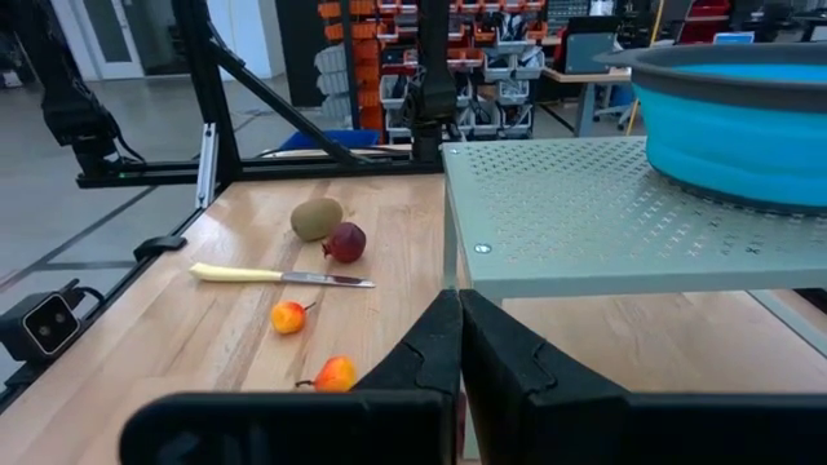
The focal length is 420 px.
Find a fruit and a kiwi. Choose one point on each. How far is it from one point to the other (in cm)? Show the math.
Fruit: pixel (345, 243), depth ≈ 49.0 cm
Kiwi: pixel (317, 215), depth ≈ 54.2 cm
Difference across the image ≈ 5.8 cm
Depth difference = 54.2 − 49.0 = 5.2 cm
Straight-line distance = √(difference across the image² + depth difference²) = √(5.8² + 5.2²) = 7.8 cm
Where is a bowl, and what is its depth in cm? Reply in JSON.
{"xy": [733, 97], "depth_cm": 21.8}
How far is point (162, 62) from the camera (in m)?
4.902
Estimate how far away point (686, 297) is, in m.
0.431
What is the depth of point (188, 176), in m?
0.754
